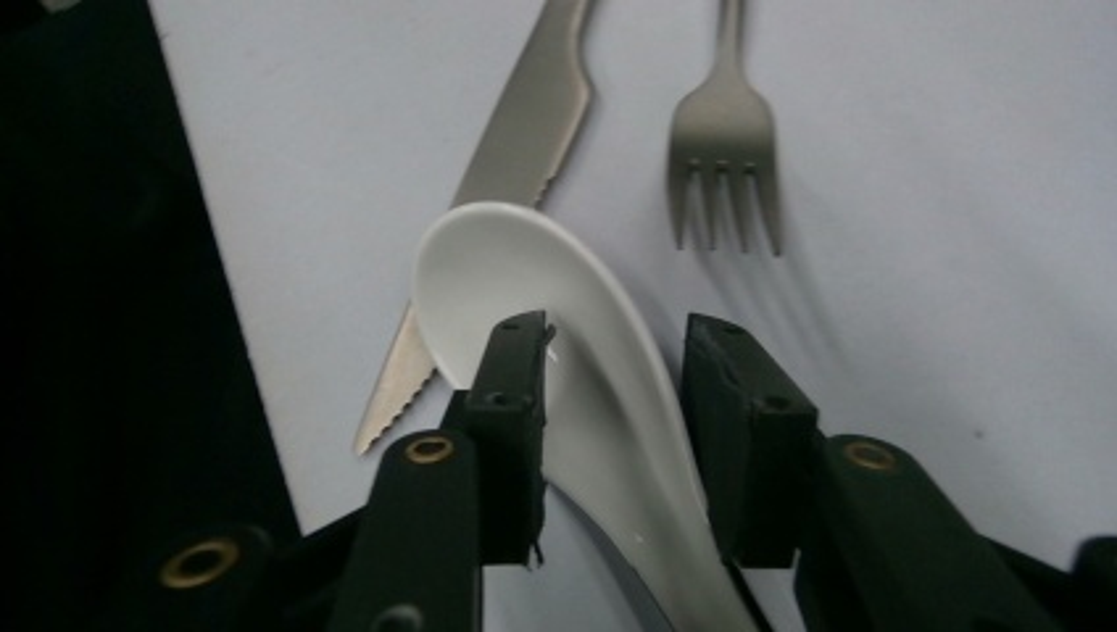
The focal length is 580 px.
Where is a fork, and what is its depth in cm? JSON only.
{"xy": [723, 125], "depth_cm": 13.0}
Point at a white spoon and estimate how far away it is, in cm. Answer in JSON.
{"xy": [501, 267], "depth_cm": 10.2}
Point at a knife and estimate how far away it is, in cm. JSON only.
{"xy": [533, 125], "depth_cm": 13.5}
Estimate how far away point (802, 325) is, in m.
0.11
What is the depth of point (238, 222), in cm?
14.0
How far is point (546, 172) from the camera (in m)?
0.13
